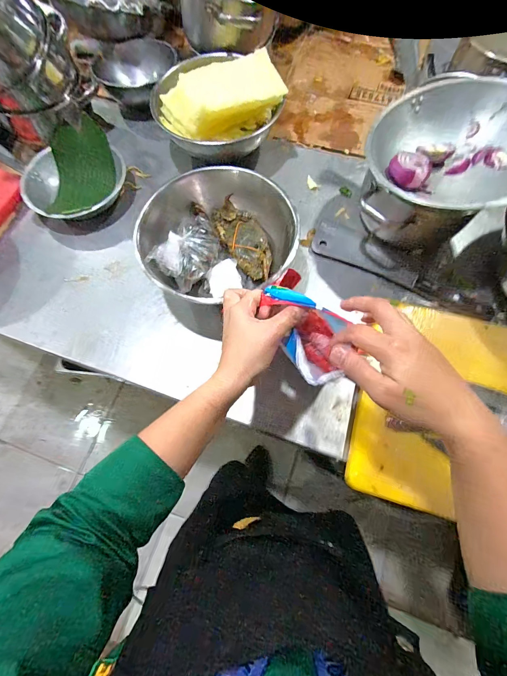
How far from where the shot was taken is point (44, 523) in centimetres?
26.1

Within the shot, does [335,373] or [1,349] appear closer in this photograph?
[335,373]

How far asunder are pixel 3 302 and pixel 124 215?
0.281 m

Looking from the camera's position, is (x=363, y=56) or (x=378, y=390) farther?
(x=363, y=56)

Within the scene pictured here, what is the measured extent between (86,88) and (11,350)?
3.919ft

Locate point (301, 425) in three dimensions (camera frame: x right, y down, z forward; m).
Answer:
(0.074, 0.136, 0.477)

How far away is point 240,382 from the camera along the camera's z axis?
0.311 meters

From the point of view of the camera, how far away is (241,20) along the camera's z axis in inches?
22.96

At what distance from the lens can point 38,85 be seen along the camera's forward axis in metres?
0.586

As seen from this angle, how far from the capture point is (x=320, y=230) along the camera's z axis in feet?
1.960

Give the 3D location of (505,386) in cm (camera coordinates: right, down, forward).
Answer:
(40.0, 7.7, 48.9)

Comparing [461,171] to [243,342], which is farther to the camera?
[461,171]

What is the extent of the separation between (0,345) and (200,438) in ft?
5.056

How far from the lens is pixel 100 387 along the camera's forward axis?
4.616 ft

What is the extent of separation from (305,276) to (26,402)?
4.744ft

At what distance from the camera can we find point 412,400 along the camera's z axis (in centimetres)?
24.7

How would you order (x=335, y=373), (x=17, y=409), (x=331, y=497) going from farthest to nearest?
(x=17, y=409), (x=331, y=497), (x=335, y=373)

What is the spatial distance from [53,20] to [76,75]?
3.13 inches

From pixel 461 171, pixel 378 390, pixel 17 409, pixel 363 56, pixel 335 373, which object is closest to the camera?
pixel 378 390

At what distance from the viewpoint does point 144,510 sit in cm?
29.2

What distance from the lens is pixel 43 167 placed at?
25.38 inches

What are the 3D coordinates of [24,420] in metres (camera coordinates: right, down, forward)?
(-1.033, 0.371, 1.385)
